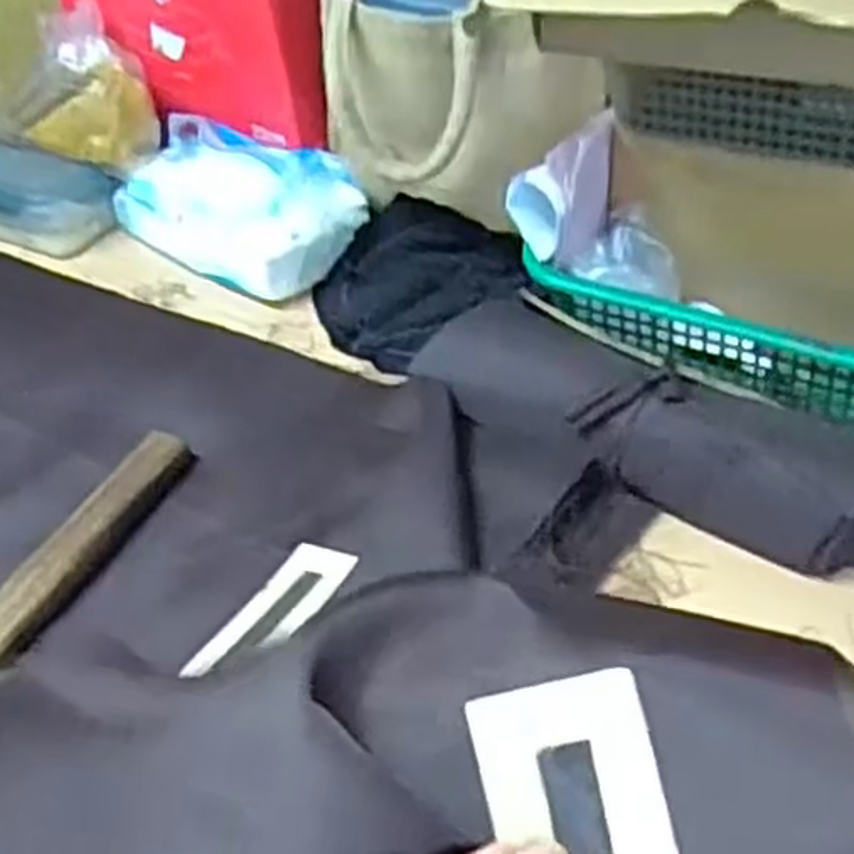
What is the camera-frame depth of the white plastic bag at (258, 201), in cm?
83.5
